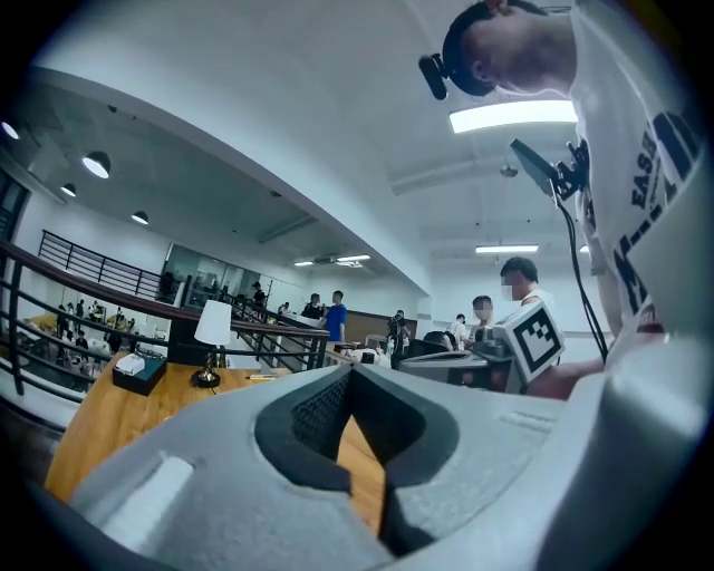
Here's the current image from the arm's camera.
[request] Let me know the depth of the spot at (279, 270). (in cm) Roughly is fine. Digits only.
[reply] 562
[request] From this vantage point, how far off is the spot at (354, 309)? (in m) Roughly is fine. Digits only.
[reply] 5.60
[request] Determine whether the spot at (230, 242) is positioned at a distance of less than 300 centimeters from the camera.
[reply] Nope.
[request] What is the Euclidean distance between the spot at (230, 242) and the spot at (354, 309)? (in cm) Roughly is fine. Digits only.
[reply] 487
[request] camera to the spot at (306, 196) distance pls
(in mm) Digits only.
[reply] 1388
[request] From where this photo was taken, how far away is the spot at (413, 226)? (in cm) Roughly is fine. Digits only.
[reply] 340
